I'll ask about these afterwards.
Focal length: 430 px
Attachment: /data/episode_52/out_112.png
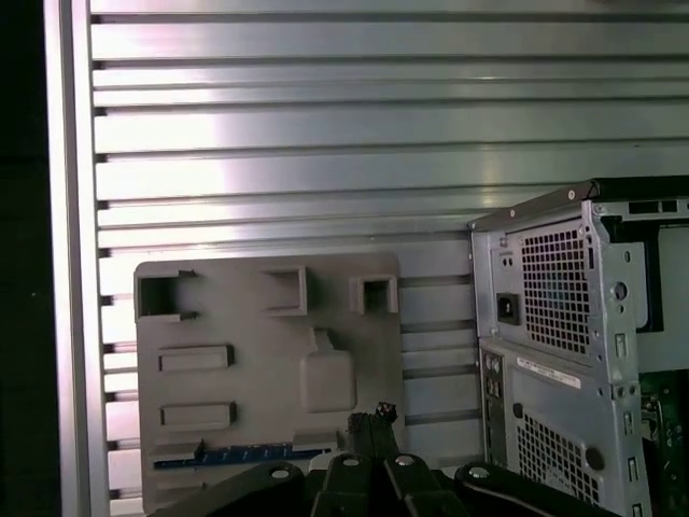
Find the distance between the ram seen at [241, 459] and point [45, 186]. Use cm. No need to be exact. ~112 cm
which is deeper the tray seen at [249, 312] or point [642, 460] Probably the tray seen at [249, 312].
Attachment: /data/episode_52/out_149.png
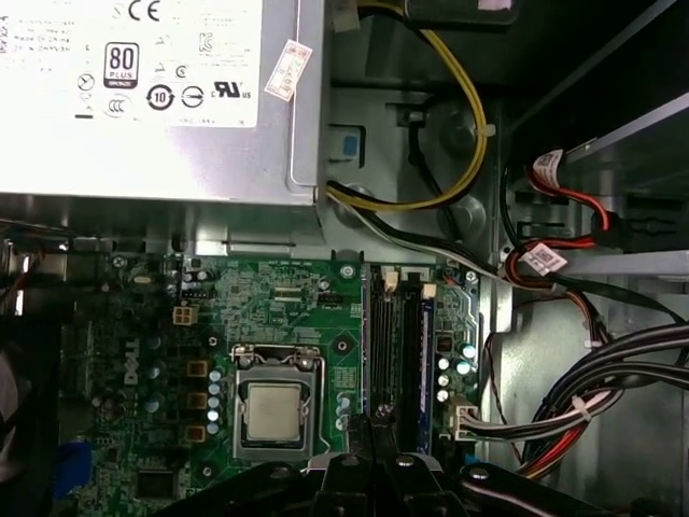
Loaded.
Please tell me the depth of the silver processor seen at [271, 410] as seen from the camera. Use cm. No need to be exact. About 24 cm.
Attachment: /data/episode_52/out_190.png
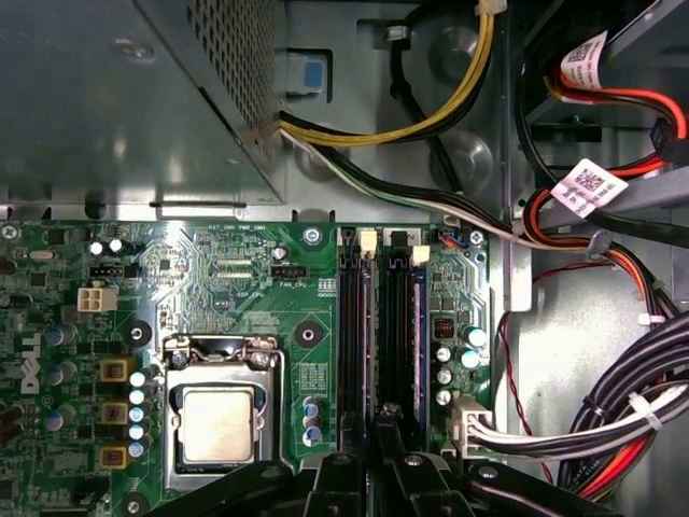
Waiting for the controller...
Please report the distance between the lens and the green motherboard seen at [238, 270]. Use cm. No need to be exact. Maybe 19 cm.
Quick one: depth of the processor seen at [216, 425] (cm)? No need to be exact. The camera is 18 cm from the processor seen at [216, 425].
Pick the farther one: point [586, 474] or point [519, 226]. Point [519, 226] is further away.
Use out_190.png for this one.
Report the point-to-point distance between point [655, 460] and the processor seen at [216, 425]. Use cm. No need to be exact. Straight line: 21 cm.
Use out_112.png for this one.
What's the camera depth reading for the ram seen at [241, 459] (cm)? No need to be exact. About 33 cm from the camera.
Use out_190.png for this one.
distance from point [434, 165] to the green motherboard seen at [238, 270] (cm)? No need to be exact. About 10 cm apart.
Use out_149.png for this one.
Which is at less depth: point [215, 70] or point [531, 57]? Point [215, 70], by the look of it.
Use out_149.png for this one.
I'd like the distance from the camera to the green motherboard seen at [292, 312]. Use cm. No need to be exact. 25 cm from the camera.
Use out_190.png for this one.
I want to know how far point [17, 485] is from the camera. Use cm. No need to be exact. The depth is 18 cm.
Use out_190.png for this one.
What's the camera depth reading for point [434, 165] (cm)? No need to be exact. Point [434, 165] sits about 20 cm away.
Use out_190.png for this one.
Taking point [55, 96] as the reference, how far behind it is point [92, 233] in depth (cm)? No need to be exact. I'd say 11 cm.
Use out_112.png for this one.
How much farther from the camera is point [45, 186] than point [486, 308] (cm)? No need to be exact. Roughly 75 cm farther from the camera.
